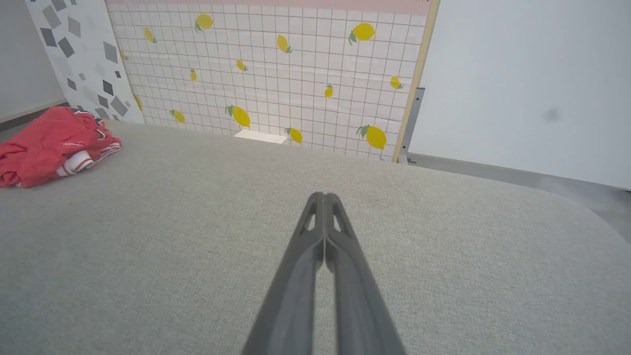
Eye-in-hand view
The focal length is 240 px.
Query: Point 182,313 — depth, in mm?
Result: About 221 millimetres
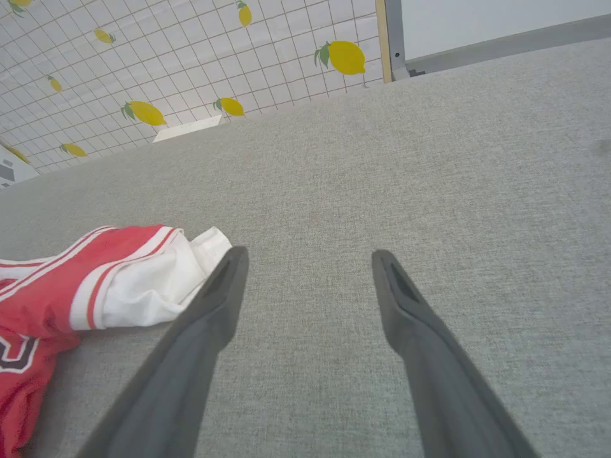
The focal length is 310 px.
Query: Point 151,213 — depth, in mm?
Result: About 285 millimetres
